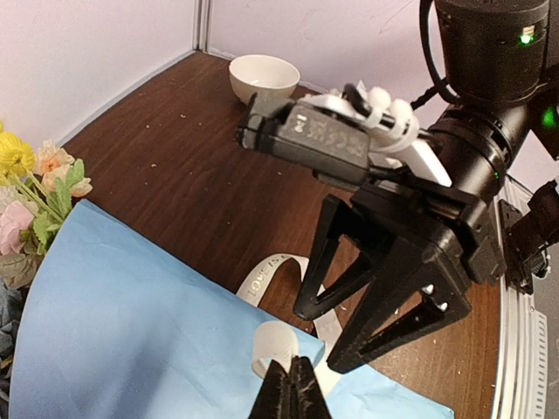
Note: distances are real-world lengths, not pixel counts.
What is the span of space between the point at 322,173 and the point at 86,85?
18.46 inches

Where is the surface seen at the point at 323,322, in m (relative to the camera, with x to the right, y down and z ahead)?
(0.038, 0.108, 0.290)

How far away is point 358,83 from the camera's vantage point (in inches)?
22.12

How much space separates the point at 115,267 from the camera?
0.565ft

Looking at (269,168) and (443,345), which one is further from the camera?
(269,168)

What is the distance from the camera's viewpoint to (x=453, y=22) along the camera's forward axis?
9.5 cm

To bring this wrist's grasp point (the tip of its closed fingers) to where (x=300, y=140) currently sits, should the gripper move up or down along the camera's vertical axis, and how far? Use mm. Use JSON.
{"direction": "up", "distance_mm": 80}

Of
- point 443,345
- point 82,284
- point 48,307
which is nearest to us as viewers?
point 48,307

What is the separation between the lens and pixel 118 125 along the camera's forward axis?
15.56 inches

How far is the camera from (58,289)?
0.447ft

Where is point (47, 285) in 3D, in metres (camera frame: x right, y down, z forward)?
(-0.143, 0.040, 0.133)

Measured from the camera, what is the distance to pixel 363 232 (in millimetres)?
176

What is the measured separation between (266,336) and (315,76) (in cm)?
60.5

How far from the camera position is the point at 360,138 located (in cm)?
10.8

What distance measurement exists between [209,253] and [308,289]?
17.0 cm

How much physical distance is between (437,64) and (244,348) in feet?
1.866

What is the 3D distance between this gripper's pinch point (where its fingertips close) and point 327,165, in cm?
7.5

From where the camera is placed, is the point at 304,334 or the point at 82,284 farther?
the point at 304,334

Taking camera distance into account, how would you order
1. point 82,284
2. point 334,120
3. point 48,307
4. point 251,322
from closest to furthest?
point 334,120
point 48,307
point 82,284
point 251,322

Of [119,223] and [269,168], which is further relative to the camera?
[269,168]

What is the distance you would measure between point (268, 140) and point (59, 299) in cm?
15.2

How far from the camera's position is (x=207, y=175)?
14.64 inches

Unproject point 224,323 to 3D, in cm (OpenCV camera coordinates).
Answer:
(-4.3, 7.2, 19.1)

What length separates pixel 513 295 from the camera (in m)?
0.363

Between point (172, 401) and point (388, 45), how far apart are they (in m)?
0.613

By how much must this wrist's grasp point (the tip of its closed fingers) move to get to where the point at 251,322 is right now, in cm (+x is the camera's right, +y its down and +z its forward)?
(-2.7, 2.3, 11.1)

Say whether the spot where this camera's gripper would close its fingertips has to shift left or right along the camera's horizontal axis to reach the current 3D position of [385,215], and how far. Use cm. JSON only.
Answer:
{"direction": "right", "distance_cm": 4.6}
